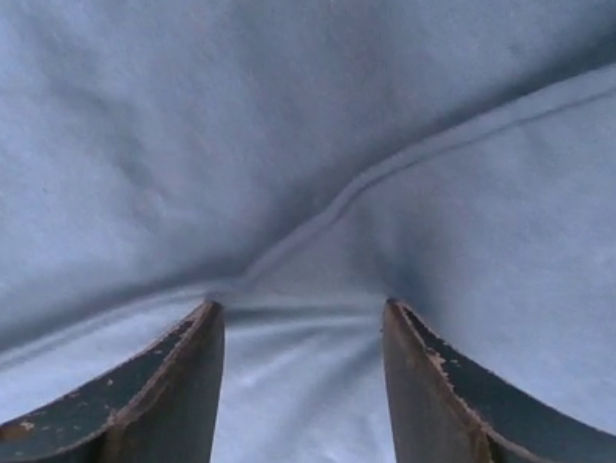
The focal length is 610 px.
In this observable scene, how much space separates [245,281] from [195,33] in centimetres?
5.9

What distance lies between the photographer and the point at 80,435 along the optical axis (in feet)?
0.238

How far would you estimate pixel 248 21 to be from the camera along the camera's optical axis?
0.126 m

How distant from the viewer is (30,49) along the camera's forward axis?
13.5 cm

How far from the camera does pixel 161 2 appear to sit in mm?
127

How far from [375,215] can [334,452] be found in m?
0.073

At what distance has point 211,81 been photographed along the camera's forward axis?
0.132 m

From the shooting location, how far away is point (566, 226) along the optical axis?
127 millimetres

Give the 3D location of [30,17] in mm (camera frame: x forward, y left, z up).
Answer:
(132, 60, 46)

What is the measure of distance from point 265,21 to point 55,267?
0.275 feet

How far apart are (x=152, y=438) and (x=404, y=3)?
0.092m

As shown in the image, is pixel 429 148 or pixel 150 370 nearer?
pixel 150 370

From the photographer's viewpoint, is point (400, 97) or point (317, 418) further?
point (317, 418)

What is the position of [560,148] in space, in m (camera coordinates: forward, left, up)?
(0.124, -0.052, 0.017)

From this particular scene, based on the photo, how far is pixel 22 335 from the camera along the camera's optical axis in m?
0.169

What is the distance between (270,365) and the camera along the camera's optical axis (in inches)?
6.29

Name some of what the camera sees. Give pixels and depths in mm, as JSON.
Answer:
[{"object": "blue t-shirt", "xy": [287, 86], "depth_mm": 130}]

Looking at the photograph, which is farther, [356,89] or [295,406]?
[295,406]
